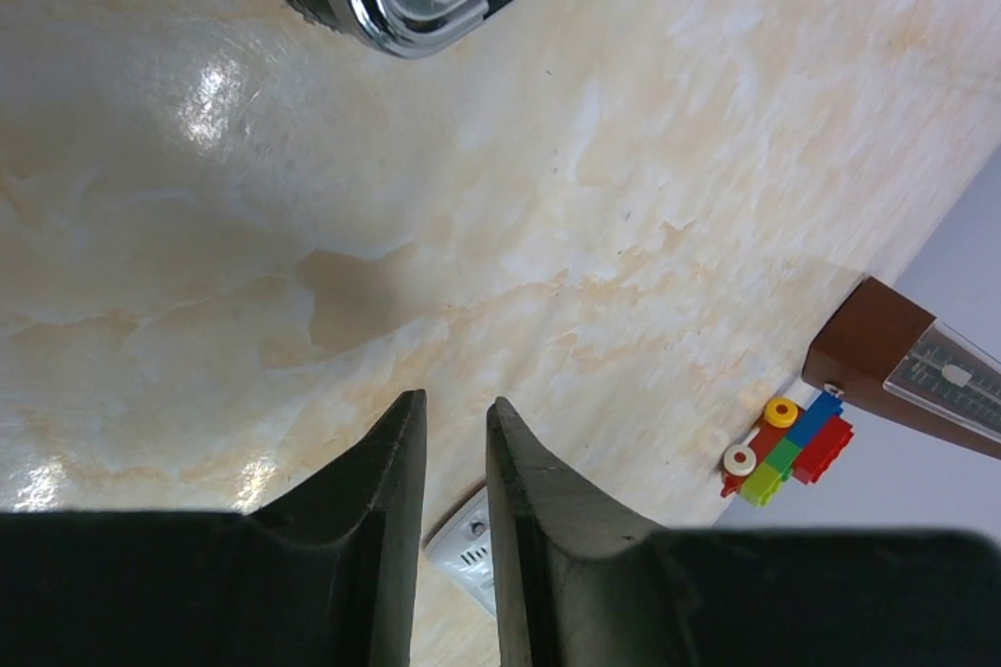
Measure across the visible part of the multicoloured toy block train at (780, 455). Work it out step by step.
True size ≈ 13.5 cm
Opposite edges: (742, 497), (836, 396)
Size in pixels = √((836 - 742)² + (497 - 396)²) = 138 px
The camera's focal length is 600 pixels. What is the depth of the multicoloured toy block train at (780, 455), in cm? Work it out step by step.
Distance from the camera = focal length × true size / size in pixels = 600 × 13.5 / 138 = 58.7 cm
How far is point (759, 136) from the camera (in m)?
0.241
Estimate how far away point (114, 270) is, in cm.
10.0
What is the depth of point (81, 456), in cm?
11.5
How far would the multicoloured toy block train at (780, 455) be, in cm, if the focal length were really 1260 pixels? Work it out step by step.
Distance from the camera = focal length × true size / size in pixels = 1260 × 13.5 / 138 = 123.3 cm
